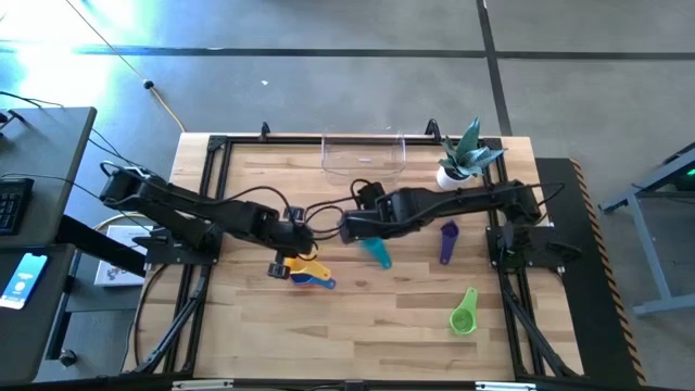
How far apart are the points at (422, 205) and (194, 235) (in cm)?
60.4
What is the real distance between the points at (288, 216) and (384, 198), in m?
0.311
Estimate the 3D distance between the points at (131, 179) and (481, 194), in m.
0.681
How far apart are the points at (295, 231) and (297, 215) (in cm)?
14.6
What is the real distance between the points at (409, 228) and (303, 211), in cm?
33.8
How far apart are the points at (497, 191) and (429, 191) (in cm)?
12.7
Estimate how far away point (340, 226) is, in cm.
75.9
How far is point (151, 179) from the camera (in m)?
0.660
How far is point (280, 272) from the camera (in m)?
0.834
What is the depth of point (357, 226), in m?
0.648
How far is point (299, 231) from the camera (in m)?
0.736
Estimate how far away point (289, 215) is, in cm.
87.5
